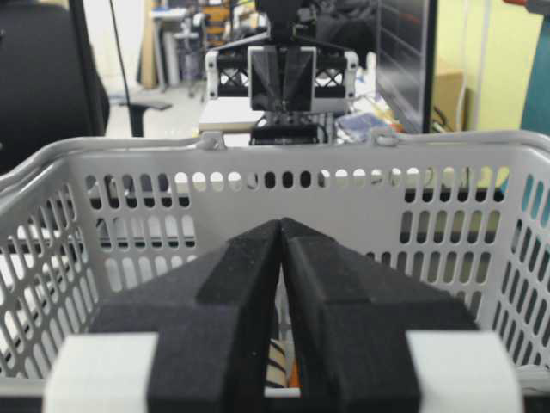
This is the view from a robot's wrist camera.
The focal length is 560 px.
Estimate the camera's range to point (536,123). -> Around 96.3 cm
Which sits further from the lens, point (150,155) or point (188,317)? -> Point (150,155)
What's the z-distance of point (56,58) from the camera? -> Around 129.3 cm
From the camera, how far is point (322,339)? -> Around 8.4 cm
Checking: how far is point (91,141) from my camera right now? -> Around 47.0 cm
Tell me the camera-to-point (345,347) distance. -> Around 7.8 cm
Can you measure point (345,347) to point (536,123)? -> Around 100.8 cm
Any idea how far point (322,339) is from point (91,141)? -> Around 42.6 cm
